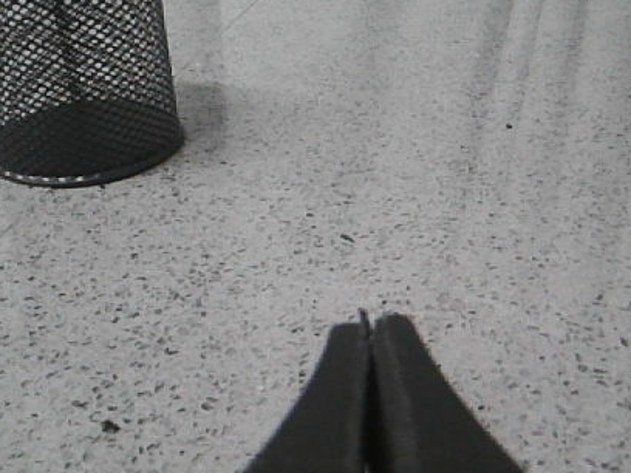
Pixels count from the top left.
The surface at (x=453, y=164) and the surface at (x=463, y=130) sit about 3 cm from each other.
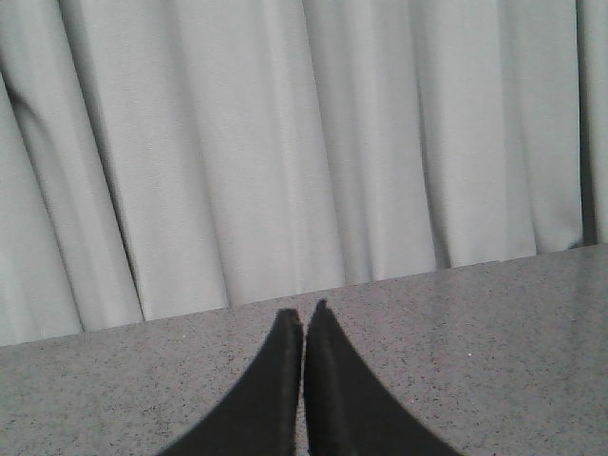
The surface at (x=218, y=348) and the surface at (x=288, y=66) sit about 32 cm from each other.
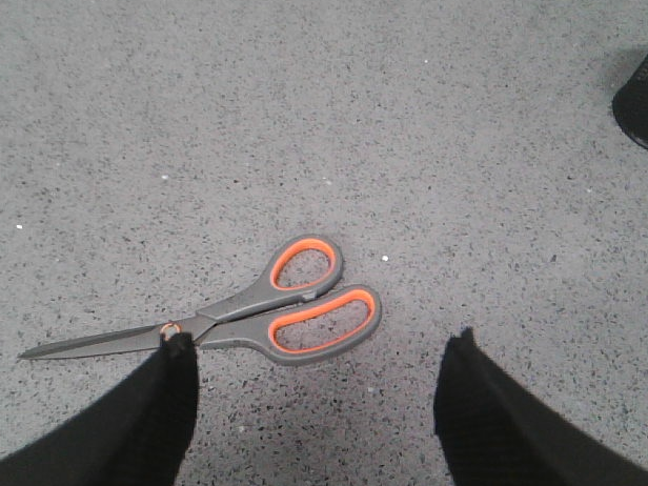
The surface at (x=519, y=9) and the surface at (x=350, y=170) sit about 24 cm from each other.
